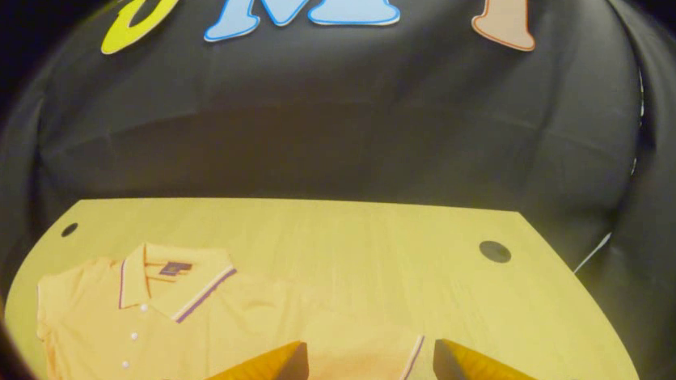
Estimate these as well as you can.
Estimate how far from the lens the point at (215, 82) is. Roughly 15.5 inches.
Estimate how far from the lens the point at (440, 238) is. Roughly 13.8 inches.
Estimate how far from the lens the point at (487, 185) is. Roughly 17.8 inches.
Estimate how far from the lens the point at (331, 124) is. Roughly 16.7 inches.
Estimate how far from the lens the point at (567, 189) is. Roughly 16.4 inches.
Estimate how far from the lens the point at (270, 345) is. Roughly 7.2 inches.
